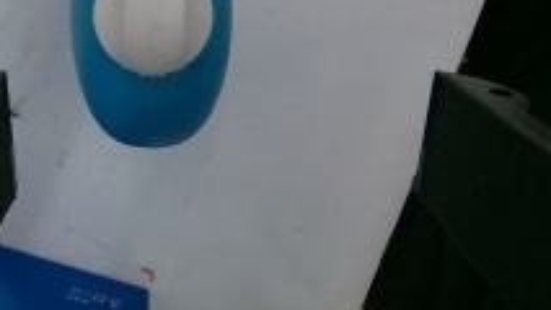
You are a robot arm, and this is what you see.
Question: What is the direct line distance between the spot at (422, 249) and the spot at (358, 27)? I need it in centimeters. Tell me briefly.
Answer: The distance of the spot at (422, 249) from the spot at (358, 27) is about 18.8 centimeters.

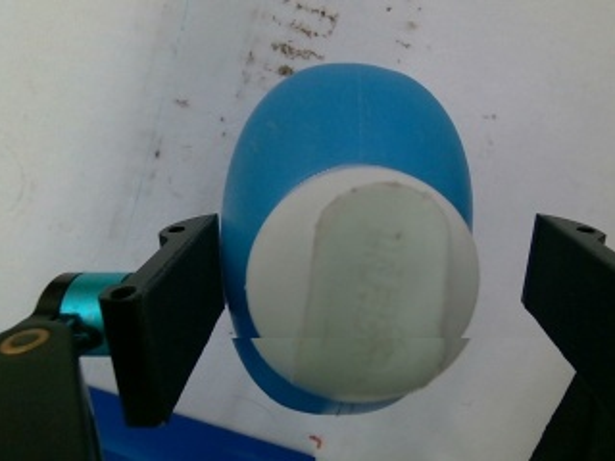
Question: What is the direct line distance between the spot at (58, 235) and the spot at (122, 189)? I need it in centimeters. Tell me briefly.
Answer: The distance of the spot at (58, 235) from the spot at (122, 189) is about 4.8 centimeters.

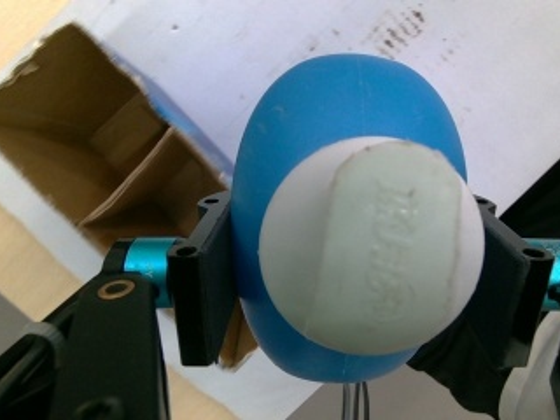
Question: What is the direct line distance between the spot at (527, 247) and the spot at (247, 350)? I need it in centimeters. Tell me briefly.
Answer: The distance of the spot at (527, 247) from the spot at (247, 350) is about 25.0 centimeters.

